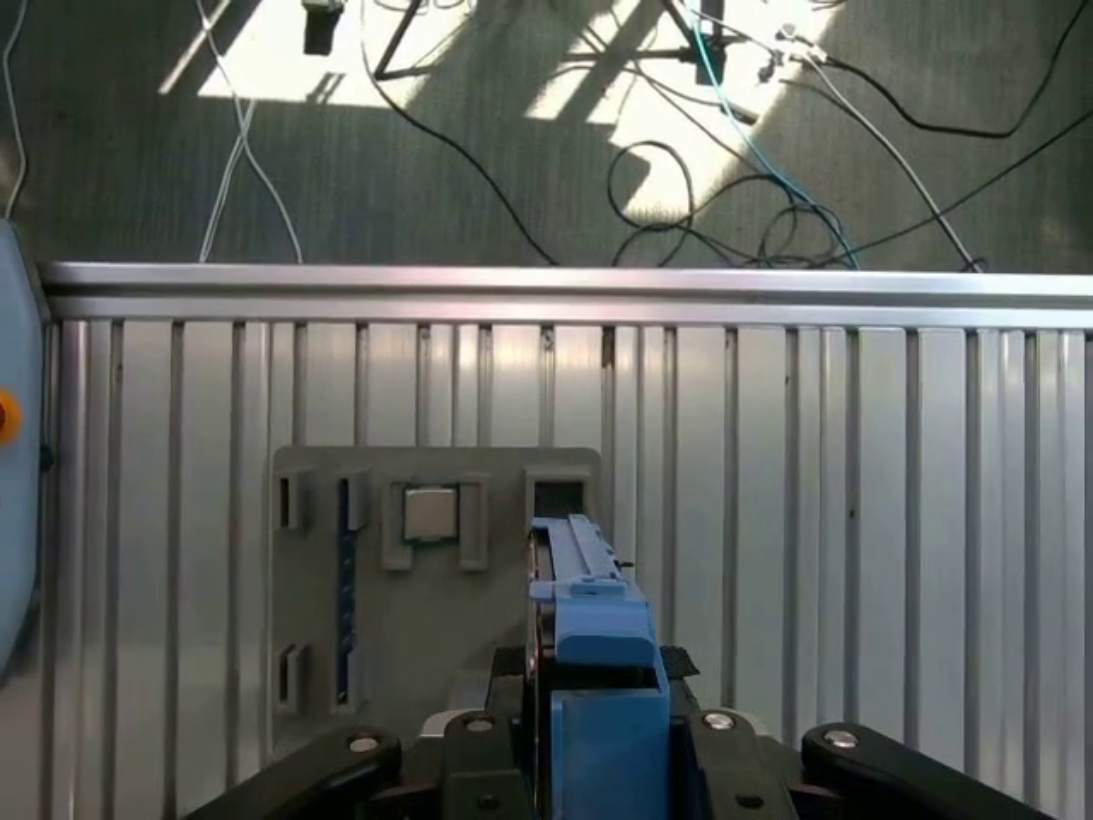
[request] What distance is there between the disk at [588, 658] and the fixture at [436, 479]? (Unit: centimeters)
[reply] 30.9 cm
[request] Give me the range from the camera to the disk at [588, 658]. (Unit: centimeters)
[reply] 12.6 cm
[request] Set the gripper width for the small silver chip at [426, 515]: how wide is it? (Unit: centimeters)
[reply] 3.1 cm
